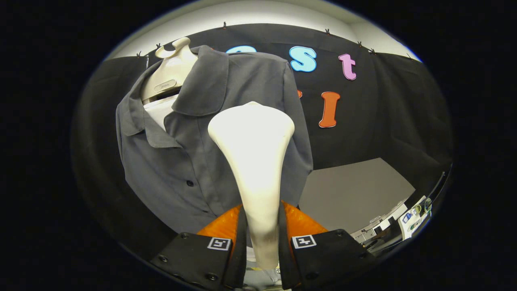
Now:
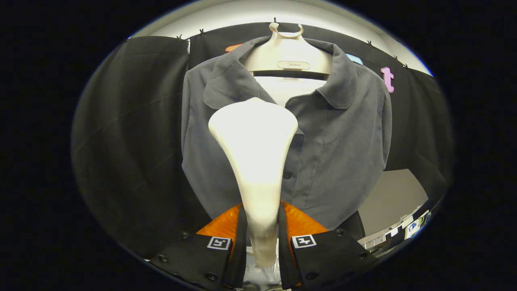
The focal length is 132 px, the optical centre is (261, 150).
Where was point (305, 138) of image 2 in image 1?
[187, 150]
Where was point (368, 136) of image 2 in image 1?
hidden
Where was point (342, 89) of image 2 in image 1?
[198, 95]
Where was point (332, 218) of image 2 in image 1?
hidden
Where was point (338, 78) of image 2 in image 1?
[189, 86]
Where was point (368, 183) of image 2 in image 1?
[291, 187]
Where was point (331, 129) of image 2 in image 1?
[206, 137]
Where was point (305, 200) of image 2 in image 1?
[221, 206]
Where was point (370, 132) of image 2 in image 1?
hidden
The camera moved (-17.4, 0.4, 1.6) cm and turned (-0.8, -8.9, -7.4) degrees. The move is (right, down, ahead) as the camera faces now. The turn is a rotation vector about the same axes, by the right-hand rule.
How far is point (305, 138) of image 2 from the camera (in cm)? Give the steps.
Same point in image 1: (187, 150)
Lens distortion: too large to triangulate
Depth by eye ≈ 21.7 cm
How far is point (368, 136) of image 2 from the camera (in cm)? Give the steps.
Same point in image 1: hidden, so can't triangulate
Depth by eye ≈ 20.7 cm
